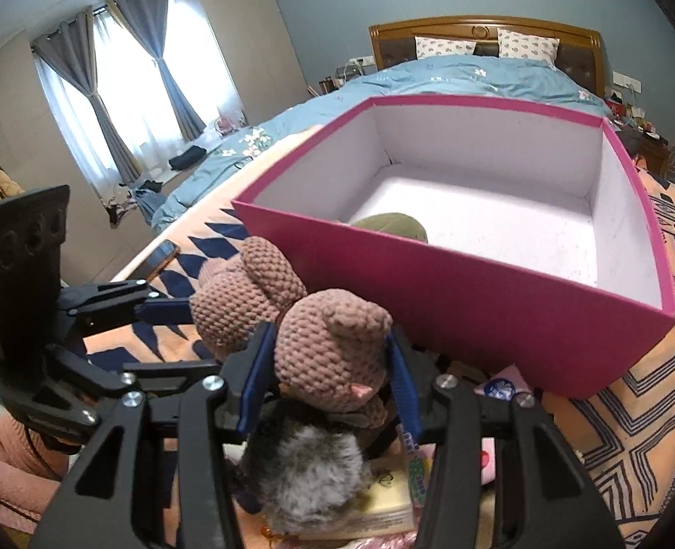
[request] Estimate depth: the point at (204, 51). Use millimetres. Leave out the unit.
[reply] 1660
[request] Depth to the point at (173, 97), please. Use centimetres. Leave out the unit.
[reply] 170.8
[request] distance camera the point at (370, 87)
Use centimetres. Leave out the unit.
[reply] 133.1
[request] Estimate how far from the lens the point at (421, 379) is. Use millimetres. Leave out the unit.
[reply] 79
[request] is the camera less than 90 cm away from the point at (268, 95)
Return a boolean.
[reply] false
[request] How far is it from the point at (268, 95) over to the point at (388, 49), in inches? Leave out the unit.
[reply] 46.6
